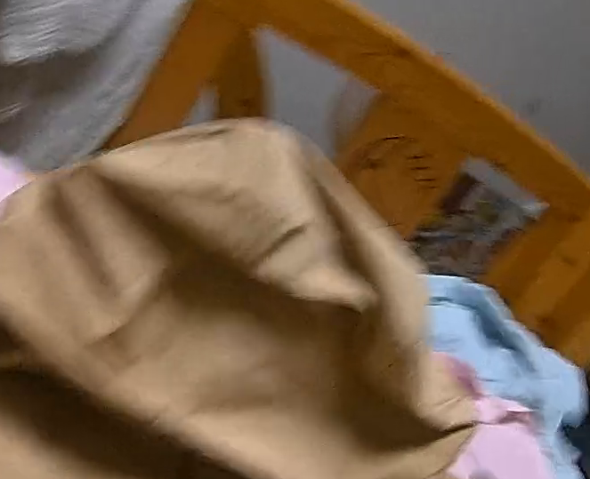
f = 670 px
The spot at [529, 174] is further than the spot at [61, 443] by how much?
37.0 cm.
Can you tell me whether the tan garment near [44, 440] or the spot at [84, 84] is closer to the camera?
The tan garment near [44, 440].
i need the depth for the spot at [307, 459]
29.6 cm.
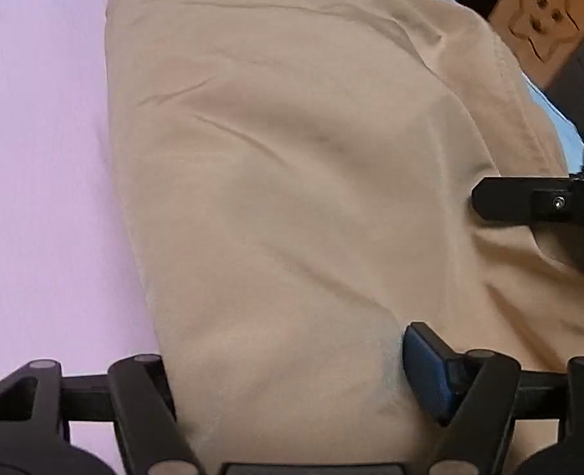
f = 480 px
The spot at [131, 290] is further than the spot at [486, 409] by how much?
16.2 cm.
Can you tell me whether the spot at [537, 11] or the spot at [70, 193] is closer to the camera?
The spot at [70, 193].
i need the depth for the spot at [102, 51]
33.1 cm.
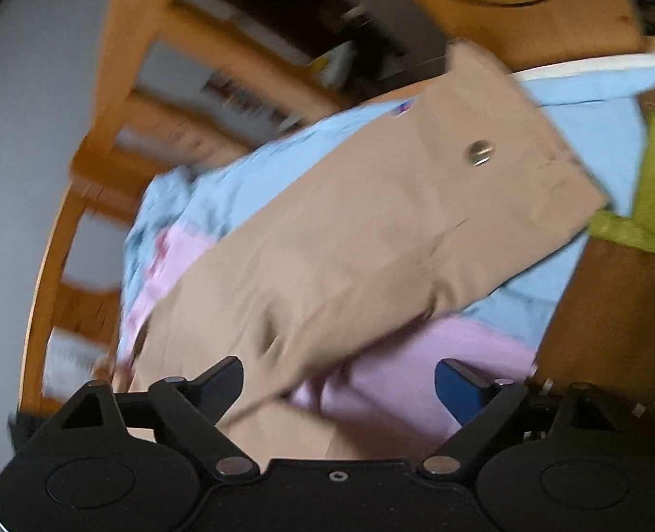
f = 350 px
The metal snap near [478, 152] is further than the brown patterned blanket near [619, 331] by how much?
8.6 cm.
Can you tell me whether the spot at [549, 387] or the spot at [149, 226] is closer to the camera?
The spot at [549, 387].
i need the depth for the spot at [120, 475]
4.6 cm.
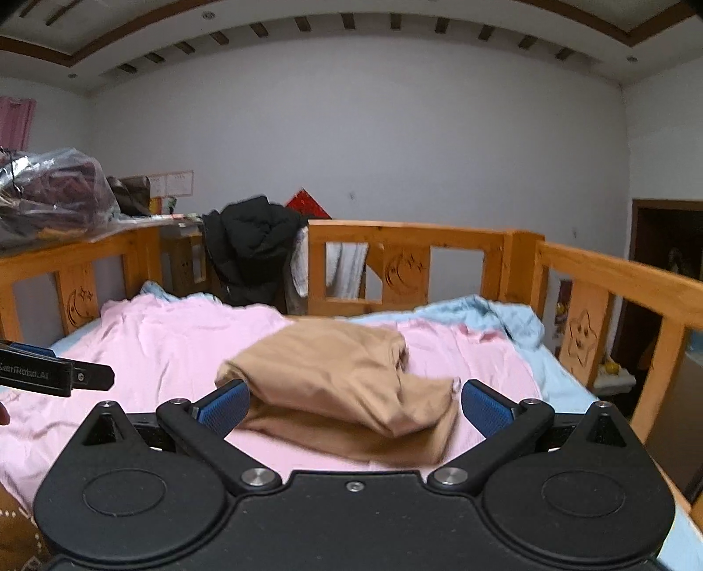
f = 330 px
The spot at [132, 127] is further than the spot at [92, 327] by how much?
150.1 cm.
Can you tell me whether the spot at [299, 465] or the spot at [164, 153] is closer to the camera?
The spot at [299, 465].
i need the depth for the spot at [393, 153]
206.5 cm.
